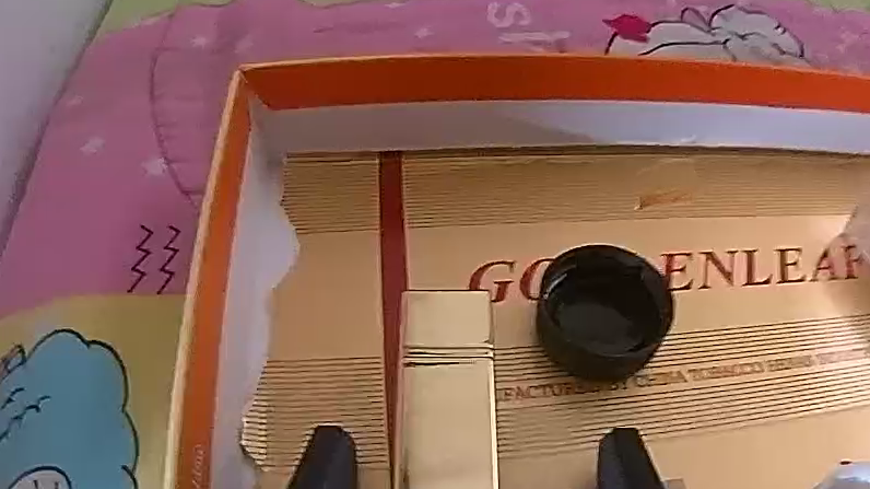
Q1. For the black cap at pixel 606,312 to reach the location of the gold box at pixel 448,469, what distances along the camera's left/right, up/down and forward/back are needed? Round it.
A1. left by 3 centimetres, then down by 3 centimetres, then back by 3 centimetres

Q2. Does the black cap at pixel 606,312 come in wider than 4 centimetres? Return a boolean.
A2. false

